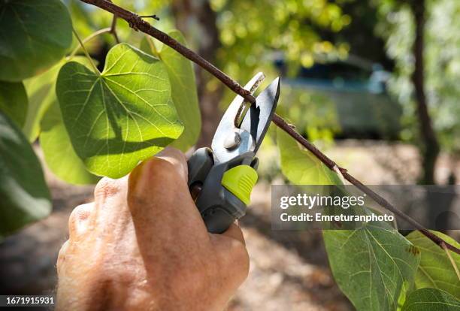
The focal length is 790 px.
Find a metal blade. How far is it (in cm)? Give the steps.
Position in the image: (249, 124)
Opposite edges: (216, 163), (278, 78)
Size in the image = √((278 - 216)² + (163 - 78)²) = 105 px
Physical size ≈ 8.4 cm
Depth = focal length · physical size / size in the image = 790 · 8.4 / 105 = 63.2 cm
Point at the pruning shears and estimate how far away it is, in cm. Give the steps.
Position in the image: (232, 158)
Opposite edges: (207, 227), (264, 76)
Size in the image = √((264 - 207)² + (227 - 76)²) = 161 px
Physical size ≈ 12.7 cm
Depth = focal length · physical size / size in the image = 790 · 12.7 / 161 = 62.3 cm
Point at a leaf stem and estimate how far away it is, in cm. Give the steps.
Position in the image: (86, 53)
Opposite edges: (72, 28), (99, 75)
Size in the image = √((99 - 72)² + (75 - 28)²) = 54 px
Physical size ≈ 4.0 cm
Depth = focal length · physical size / size in the image = 790 · 4.0 / 54 = 58.5 cm
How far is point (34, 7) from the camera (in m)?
0.56
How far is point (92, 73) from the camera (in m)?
0.57
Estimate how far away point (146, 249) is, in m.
0.53
